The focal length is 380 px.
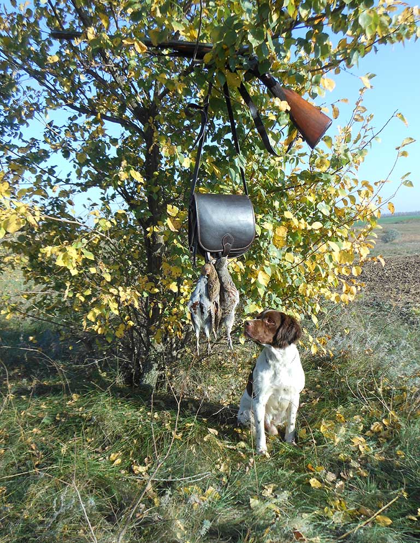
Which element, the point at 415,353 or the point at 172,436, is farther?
the point at 415,353

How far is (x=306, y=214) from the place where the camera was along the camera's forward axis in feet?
9.37

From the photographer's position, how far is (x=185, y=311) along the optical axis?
114 inches

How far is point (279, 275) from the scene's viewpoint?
2.78 m

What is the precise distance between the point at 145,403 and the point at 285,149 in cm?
253

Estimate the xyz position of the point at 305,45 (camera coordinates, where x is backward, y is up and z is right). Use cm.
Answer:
(-191, 113, 48)

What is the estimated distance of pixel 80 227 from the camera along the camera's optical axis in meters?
3.23

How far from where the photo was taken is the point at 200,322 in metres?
1.75

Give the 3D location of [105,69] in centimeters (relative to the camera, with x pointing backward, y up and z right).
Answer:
(-307, 163, -85)

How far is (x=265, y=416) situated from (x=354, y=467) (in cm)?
72

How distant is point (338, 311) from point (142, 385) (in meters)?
2.79

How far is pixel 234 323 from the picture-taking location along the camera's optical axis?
11.9 feet

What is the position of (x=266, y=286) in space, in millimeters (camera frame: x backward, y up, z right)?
(-2898, -114, 429)

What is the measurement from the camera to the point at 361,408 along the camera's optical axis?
3.33 m

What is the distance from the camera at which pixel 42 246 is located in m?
3.13

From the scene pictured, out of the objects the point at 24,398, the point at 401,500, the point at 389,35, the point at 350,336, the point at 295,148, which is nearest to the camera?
the point at 389,35

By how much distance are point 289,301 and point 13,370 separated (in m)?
3.43

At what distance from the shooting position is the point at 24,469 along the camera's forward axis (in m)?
2.67

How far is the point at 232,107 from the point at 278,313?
55.5 inches

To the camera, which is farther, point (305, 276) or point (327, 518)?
point (305, 276)

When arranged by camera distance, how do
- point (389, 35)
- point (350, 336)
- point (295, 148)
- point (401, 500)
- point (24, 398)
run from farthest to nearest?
point (350, 336), point (24, 398), point (295, 148), point (401, 500), point (389, 35)

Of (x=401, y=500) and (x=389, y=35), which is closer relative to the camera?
(x=389, y=35)

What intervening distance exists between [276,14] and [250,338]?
190 centimetres
